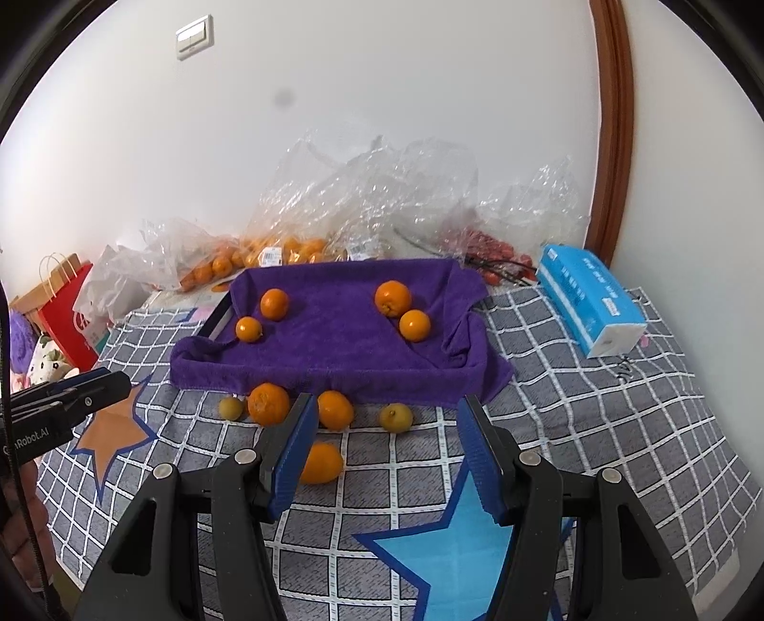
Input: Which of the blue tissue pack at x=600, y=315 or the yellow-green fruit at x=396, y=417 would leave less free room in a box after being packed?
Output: The blue tissue pack
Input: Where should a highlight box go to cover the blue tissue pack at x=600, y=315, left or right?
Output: Right
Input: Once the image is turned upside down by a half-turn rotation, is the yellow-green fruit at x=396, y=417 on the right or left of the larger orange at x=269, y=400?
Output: Left
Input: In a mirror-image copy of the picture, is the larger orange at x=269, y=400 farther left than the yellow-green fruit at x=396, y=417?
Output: No
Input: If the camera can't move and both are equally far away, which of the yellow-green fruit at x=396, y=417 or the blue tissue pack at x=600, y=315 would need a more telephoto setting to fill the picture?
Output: The yellow-green fruit
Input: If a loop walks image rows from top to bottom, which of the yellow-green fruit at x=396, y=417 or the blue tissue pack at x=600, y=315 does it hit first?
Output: The blue tissue pack
